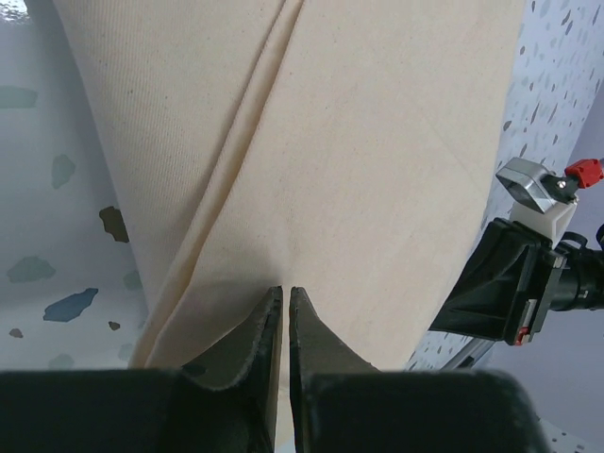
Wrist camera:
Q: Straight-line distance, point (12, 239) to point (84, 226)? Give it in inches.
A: About 0.8 in apart.
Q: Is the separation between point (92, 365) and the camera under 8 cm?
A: no
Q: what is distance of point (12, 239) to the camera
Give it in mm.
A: 120 mm, roughly.
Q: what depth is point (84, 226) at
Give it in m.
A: It's about 0.134 m away.
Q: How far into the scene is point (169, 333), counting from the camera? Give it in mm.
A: Looks like 123 mm.
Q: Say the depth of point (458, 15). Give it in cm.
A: The depth is 19.8 cm.
